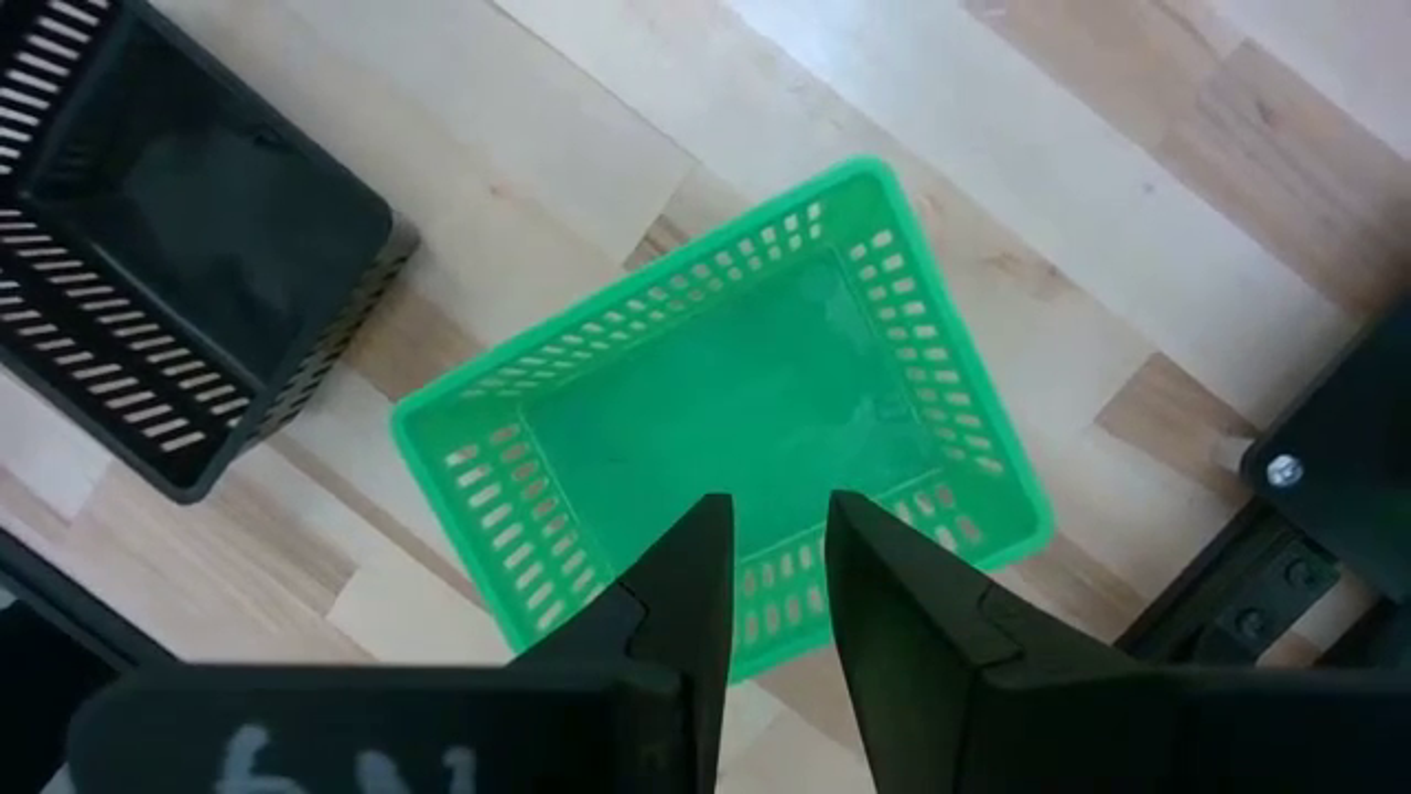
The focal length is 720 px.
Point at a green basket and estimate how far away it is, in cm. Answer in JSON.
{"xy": [761, 376], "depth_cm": 25.0}
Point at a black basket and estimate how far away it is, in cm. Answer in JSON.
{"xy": [203, 250], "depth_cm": 26.3}
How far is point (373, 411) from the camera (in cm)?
26.5
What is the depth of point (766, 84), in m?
0.237
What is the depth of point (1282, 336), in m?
0.233
